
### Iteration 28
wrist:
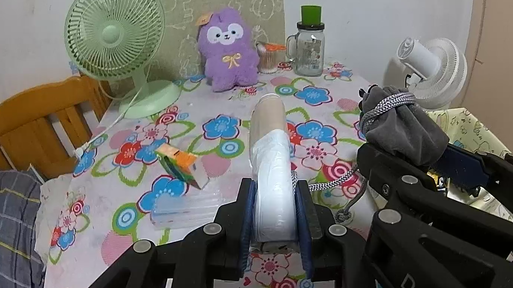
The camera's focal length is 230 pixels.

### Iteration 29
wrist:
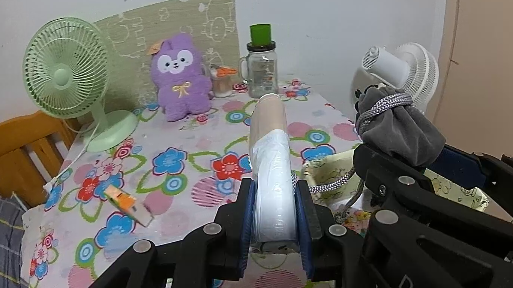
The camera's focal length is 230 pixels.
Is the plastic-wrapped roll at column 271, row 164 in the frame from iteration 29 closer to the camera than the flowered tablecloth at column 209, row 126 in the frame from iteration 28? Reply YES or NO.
YES
